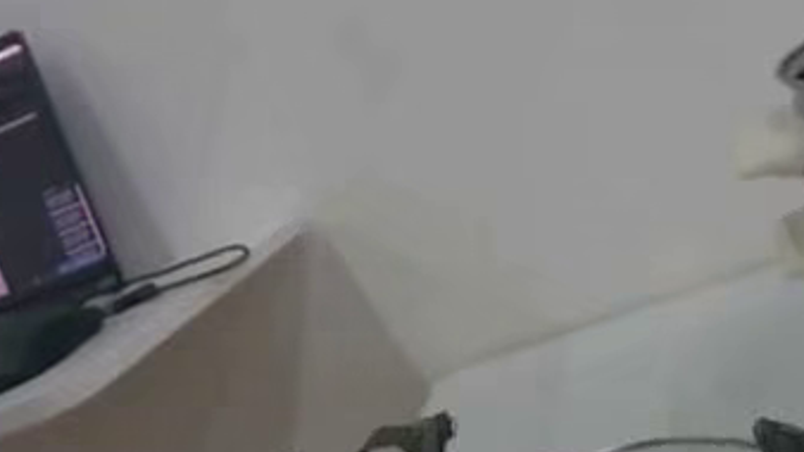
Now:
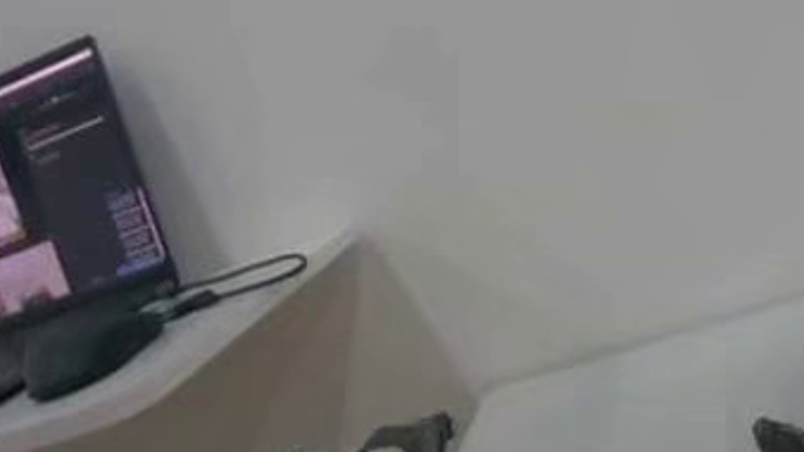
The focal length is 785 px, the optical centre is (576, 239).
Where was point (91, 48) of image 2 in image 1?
[19, 44]
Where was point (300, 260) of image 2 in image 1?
[243, 251]
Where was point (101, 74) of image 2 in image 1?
[30, 70]
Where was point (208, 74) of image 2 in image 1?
[143, 68]
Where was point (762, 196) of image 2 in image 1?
[701, 175]
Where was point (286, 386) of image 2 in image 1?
[237, 380]
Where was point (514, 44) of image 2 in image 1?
[453, 30]
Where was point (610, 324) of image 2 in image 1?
[557, 306]
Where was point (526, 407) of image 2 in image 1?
[476, 391]
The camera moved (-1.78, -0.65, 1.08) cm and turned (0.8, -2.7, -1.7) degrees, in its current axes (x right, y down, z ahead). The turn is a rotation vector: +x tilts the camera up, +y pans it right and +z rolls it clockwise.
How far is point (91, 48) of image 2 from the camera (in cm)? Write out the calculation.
In image 1: (19, 44)
Lens distortion: too large to triangulate
Depth ~ 74.4 cm
